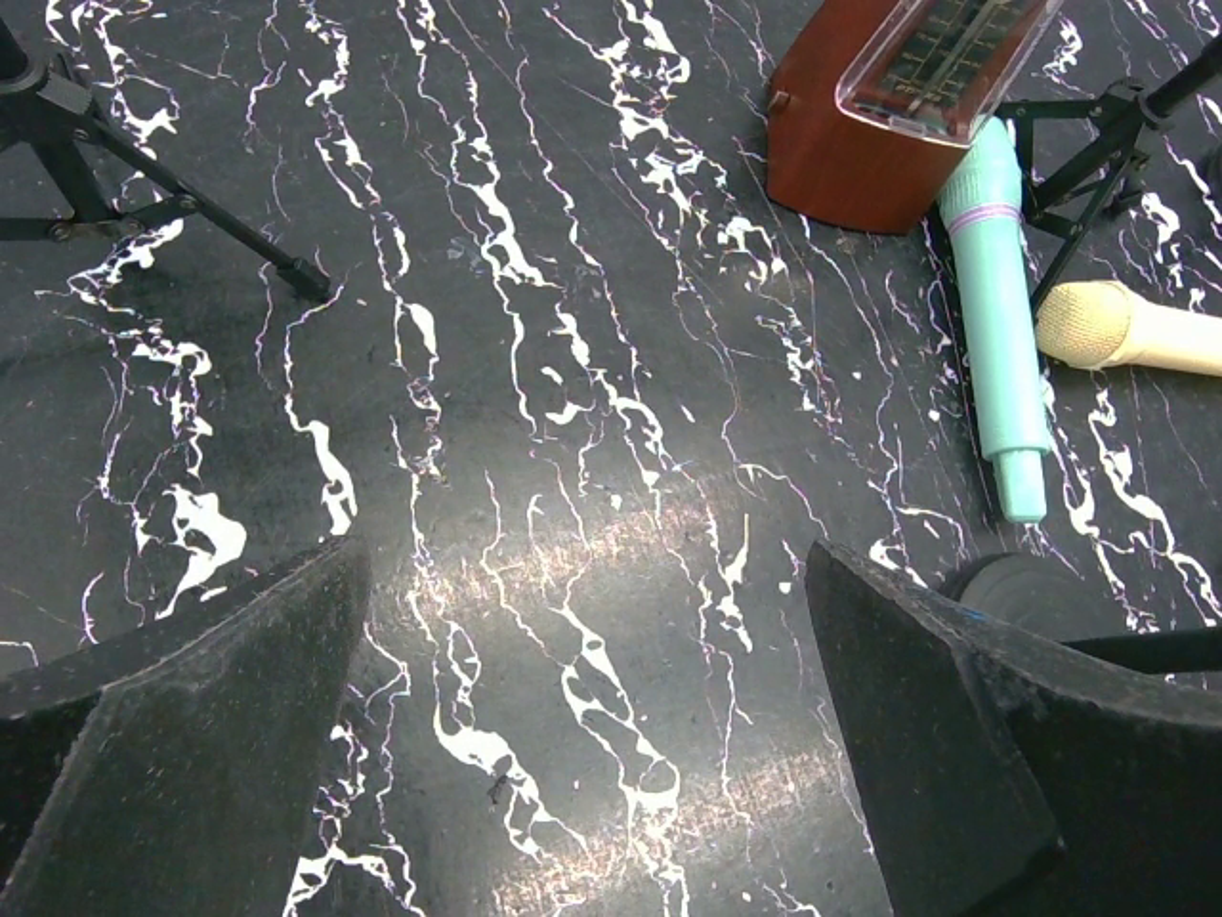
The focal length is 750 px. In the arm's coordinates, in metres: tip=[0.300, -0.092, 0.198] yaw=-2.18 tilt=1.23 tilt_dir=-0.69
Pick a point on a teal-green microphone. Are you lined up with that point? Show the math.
Teal-green microphone: pixel (982, 195)
Spot straight below the gripper: (487, 648)
Gap right in the image ≈ 0.255 m
Gap up in the image ≈ 0.250 m
Image right, in the arm's axes = (cos(yaw), sin(yaw)) = (cos(-2.18), sin(-2.18)) = (-0.572, -0.820)
Image up, in the arm's axes = (-sin(yaw), cos(yaw)) = (0.820, -0.572)
Move = gap right × image right + gap up × image up = 0.255 × (-0.572, -0.820) + 0.250 × (0.820, -0.572) = (0.059, -0.352) m
Target = tip + move = (0.300, -0.092) + (0.059, -0.352) = (0.359, -0.444) m
Distance to move = √(0.059² + (-0.352)²) = 0.357 m
Lined up (within 0.02 m)? 0.357 ≥ 0.02, so no
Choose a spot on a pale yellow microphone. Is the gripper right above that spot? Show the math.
Pale yellow microphone: pixel (1096, 325)
Spot straight below the gripper: (487, 648)
Gap right in the image ≈ 0.311 m
Gap up in the image ≈ 0.174 m
Image right, in the arm's axes = (cos(yaw), sin(yaw)) = (cos(-2.18), sin(-2.18)) = (-0.572, -0.820)
Image up, in the arm's axes = (-sin(yaw), cos(yaw)) = (0.820, -0.572)
Move = gap right × image right + gap up × image up = 0.311 × (-0.572, -0.820) + 0.174 × (0.820, -0.572) = (-0.035, -0.355) m
Target = tip + move = (0.300, -0.092) + (-0.035, -0.355) = (0.265, -0.447) m
Distance to move = √((-0.035)² + (-0.355)²) = 0.357 m
Lined up (within 0.02 m)? 0.357 ≥ 0.02, so no
